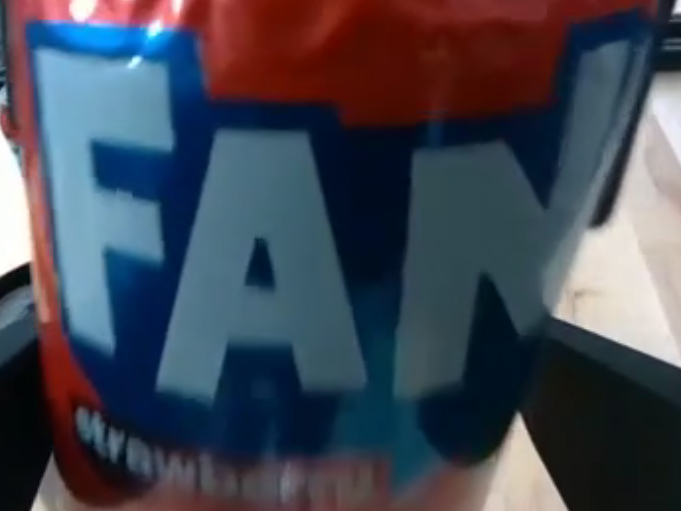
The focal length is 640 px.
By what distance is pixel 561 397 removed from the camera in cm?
9.8

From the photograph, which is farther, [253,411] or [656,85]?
[656,85]

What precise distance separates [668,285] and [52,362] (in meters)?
0.387

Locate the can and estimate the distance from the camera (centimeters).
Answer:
[326, 200], 5.9 centimeters

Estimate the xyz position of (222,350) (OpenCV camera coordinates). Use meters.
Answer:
(-0.012, 0.010, 0.064)

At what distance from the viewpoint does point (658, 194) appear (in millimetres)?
457

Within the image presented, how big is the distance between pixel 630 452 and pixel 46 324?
0.073 m

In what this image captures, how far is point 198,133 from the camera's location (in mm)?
55

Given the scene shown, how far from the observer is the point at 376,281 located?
63 millimetres

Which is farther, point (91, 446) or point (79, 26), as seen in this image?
point (91, 446)

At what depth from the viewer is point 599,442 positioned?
0.298 ft

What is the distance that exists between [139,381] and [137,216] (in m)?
0.019

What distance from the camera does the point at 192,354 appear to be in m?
0.064

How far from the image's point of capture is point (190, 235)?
0.059 metres

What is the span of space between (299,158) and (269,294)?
1.4cm

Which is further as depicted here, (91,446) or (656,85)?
(656,85)

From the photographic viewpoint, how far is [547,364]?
0.325 ft

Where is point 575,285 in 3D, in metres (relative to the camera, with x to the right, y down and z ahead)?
(0.132, 0.016, 0.398)
